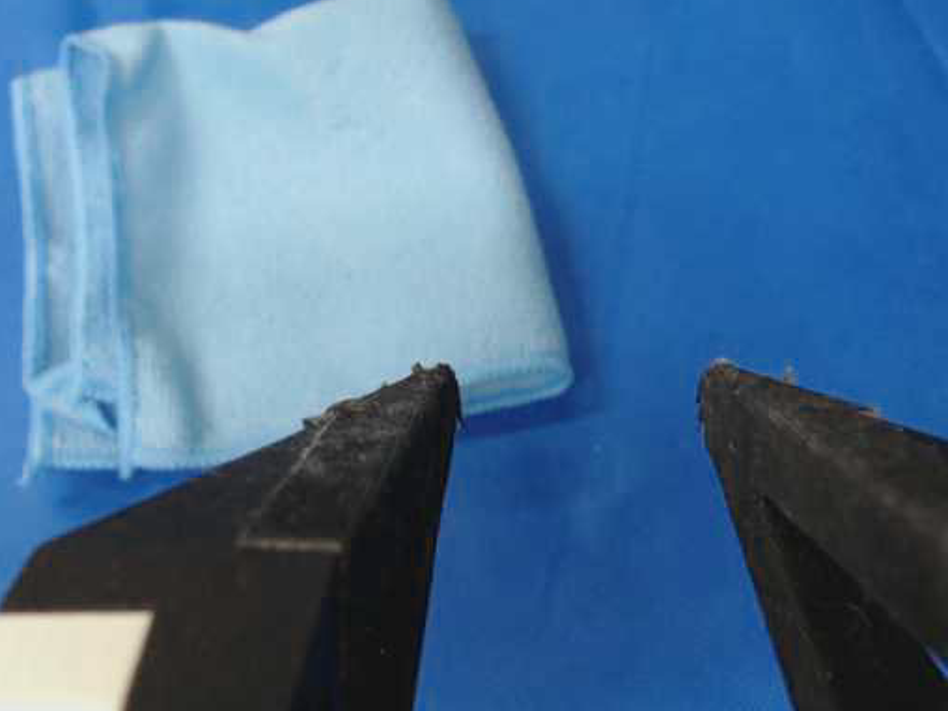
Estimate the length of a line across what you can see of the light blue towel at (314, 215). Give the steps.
True span ≈ 14.7 cm
Edges: (26, 271), (519, 176)
Span in pixels = √((519 − 26)² + (271 − 176)²) = 502 px
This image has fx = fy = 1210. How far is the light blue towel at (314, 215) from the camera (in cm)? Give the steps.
Distance = focal length × true span / span in pixels = 1210 × 14.7 / 502 = 35.4 cm
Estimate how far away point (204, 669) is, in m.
0.076
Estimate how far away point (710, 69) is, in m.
0.405
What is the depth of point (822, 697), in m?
0.118
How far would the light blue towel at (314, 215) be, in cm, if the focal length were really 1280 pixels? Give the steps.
Distance = focal length × true span / span in pixels = 1280 × 14.7 / 502 = 37.5 cm
